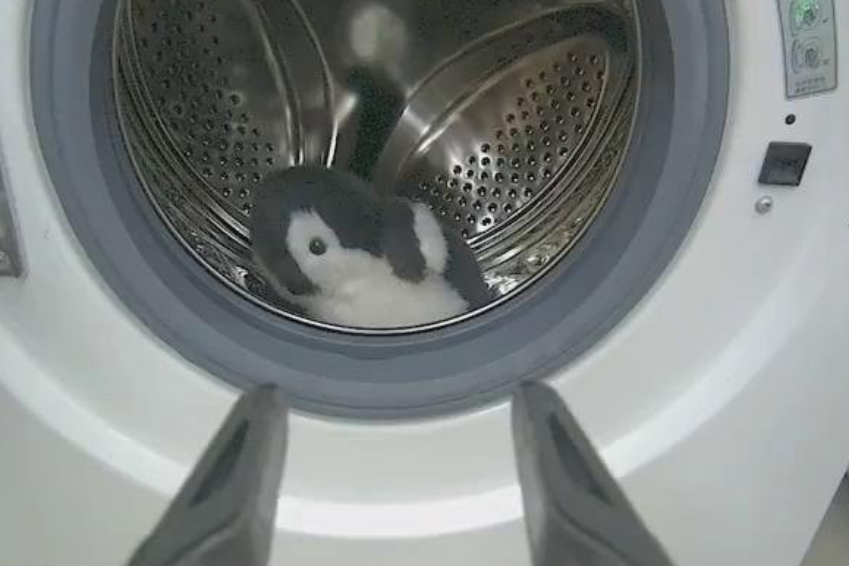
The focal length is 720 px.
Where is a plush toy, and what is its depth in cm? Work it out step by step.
Position in the image: (359, 264)
Opposite edges: (250, 226), (489, 286)
Apparent span = sqrt((489 - 250)**2 + (286 - 226)**2) = 246 px
Real span ~ 18.5 cm
Depth = focal length * real span / apparent span = 720 * 18.5 / 246 = 54.1 cm
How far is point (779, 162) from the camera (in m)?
0.368
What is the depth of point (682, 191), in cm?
37.2
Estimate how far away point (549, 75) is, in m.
0.679
